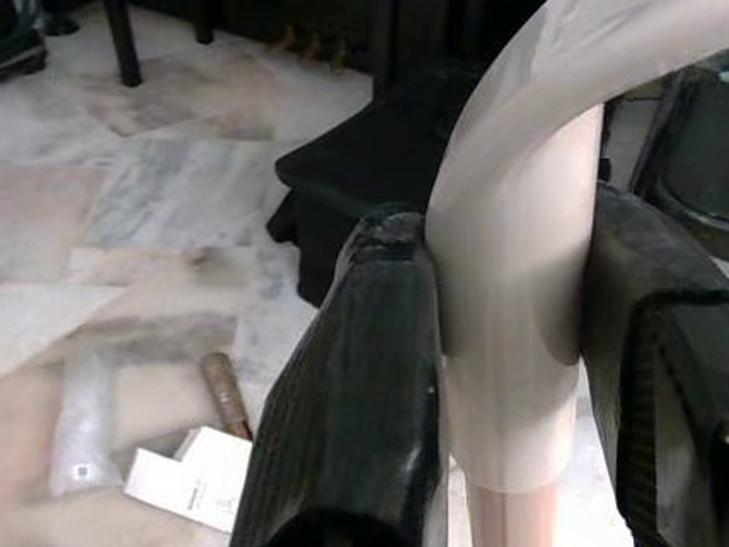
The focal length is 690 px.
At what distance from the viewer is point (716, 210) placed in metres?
0.659

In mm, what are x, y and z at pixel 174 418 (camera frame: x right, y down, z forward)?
(-242, 185, 921)

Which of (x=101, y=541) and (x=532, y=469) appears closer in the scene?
(x=532, y=469)

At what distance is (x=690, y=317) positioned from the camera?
0.208 feet

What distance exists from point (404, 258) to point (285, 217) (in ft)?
3.510

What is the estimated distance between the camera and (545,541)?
126 millimetres

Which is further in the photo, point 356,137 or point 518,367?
point 356,137

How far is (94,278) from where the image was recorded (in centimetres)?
108.6

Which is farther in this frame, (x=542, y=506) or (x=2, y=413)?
(x=2, y=413)

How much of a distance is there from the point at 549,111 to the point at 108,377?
38.33 inches

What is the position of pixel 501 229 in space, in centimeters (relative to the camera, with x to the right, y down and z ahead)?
(1.5, -0.5, 7.6)

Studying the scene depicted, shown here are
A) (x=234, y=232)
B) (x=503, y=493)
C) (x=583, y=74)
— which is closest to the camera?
(x=583, y=74)

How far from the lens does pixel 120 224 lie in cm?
117.5

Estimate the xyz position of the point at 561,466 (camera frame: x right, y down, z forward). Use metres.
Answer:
(0.033, 0.032, 0.115)

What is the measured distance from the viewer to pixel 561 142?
69 mm

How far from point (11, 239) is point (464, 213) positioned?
1209 mm

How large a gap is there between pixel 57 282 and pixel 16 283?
57 mm

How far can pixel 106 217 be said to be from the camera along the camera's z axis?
1184 millimetres

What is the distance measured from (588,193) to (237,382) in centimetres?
90.8

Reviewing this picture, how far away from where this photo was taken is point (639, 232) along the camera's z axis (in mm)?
77

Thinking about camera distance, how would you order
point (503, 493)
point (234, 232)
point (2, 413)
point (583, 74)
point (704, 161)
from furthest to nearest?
point (234, 232)
point (2, 413)
point (704, 161)
point (503, 493)
point (583, 74)

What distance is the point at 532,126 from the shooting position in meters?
0.065

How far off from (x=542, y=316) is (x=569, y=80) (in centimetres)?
3.3
